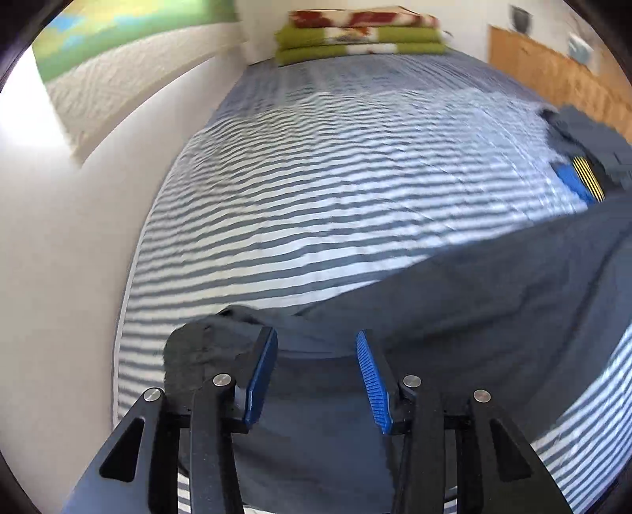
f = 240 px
in the picture how much farther away point [284, 138] is than point [289, 239]
Report lengths in m.
0.123 m
Distance of the striped bed near [316, 178] from the lens? Report lengths in m.
0.336 m
What is the depth value of point [226, 133]? Report lengths in m.
0.489 m
does point [272, 344] sit further than 0.13 m away from the lens
Nope
Guess how far point [207, 178] is from the lens. Report lengths in m.
0.400 m
